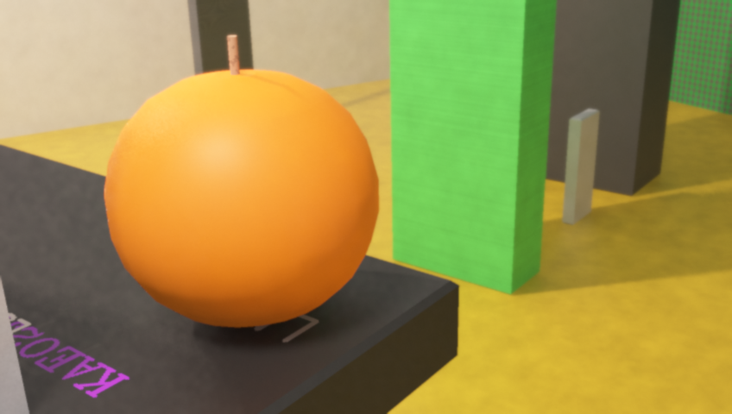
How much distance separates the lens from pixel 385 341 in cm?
22.7

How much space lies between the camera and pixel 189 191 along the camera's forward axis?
0.192 metres

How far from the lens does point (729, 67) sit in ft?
10.039

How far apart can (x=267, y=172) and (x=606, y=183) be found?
2.260 m

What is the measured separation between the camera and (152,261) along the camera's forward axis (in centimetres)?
20.0

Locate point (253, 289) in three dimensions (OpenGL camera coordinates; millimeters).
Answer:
(-28, -21, -200)

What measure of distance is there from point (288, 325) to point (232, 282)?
0.123 feet

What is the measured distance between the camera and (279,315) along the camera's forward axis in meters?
0.212

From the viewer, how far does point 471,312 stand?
1.687 m

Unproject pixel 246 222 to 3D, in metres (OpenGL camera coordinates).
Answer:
(-0.029, -0.004, -0.192)

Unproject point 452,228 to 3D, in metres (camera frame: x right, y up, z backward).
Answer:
(0.195, -0.049, -1.795)

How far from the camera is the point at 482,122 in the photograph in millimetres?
1664

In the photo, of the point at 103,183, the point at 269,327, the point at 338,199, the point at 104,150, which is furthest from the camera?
the point at 104,150

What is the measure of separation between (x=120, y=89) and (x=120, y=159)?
3.166 metres

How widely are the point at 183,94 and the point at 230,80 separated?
13mm

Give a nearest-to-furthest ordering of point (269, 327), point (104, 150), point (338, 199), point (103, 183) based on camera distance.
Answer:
point (338, 199)
point (269, 327)
point (103, 183)
point (104, 150)

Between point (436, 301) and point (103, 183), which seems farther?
point (103, 183)

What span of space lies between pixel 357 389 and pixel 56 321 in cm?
9.2

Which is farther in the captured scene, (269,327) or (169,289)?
(269,327)

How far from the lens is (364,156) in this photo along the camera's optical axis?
0.706ft

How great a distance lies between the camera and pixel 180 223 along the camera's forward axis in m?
0.193

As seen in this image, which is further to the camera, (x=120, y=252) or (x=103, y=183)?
(x=103, y=183)
